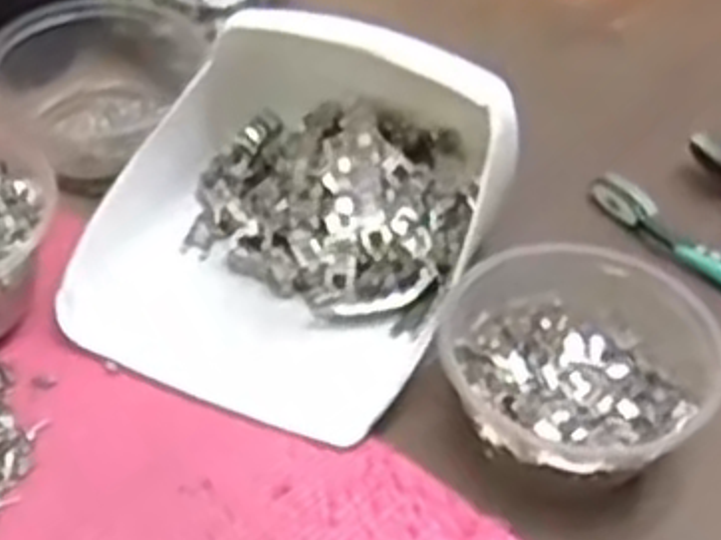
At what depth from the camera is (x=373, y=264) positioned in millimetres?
562

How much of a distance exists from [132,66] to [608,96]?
9.70 inches

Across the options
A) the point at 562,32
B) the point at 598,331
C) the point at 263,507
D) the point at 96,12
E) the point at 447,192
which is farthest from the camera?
the point at 562,32

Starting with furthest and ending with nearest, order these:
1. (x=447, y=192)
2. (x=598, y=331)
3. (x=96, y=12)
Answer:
(x=96, y=12) → (x=447, y=192) → (x=598, y=331)

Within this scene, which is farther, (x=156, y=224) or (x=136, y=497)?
(x=156, y=224)

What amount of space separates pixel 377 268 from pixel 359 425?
0.084m

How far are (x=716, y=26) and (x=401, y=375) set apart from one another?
0.330 meters

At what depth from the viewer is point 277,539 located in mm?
472

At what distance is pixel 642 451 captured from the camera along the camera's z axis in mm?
486

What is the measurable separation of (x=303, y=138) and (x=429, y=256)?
8.4cm

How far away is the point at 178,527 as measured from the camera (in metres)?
0.475

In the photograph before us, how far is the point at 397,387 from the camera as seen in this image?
518 millimetres

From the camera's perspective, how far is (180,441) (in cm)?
50.4

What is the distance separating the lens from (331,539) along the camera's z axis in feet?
1.554

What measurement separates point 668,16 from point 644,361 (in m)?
0.285

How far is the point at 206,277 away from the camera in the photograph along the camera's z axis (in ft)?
1.877

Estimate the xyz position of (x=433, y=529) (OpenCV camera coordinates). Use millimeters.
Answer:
(27, 96, 479)

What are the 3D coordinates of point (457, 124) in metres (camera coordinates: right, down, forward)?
(0.044, -0.066, 0.603)

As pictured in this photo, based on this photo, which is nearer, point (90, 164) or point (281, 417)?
point (281, 417)

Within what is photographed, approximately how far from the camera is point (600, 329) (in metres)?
0.536

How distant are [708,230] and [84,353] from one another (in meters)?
0.306

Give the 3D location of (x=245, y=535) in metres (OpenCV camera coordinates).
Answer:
(-0.042, 0.098, 0.473)

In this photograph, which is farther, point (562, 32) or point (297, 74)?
point (562, 32)
